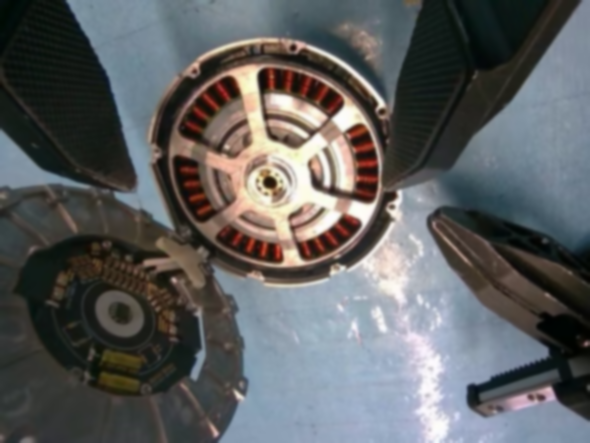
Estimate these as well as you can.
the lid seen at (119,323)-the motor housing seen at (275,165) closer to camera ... The lid
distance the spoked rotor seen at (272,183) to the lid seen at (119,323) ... 70mm
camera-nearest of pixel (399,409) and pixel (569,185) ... Pixel (569,185)
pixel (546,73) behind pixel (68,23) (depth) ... 61mm
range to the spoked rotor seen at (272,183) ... 139mm
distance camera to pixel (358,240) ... 143mm
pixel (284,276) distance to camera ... 156mm
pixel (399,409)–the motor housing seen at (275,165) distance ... 181mm
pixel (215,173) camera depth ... 144mm
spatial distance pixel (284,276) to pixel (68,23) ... 112mm
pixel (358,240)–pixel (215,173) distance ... 62mm
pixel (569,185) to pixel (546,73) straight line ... 47mm
